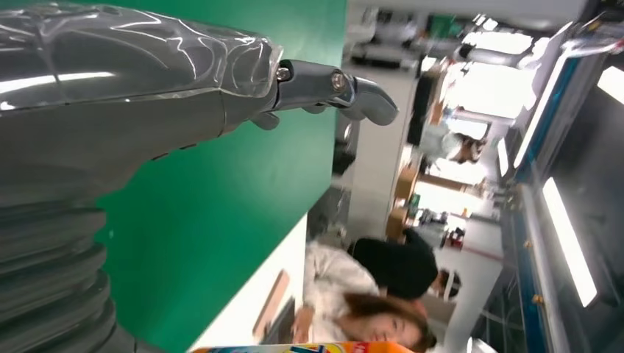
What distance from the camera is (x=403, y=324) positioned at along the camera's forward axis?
100.9 cm

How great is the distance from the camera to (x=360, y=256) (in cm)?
227.7

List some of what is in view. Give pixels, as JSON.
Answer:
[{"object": "bottle", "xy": [309, 347]}]
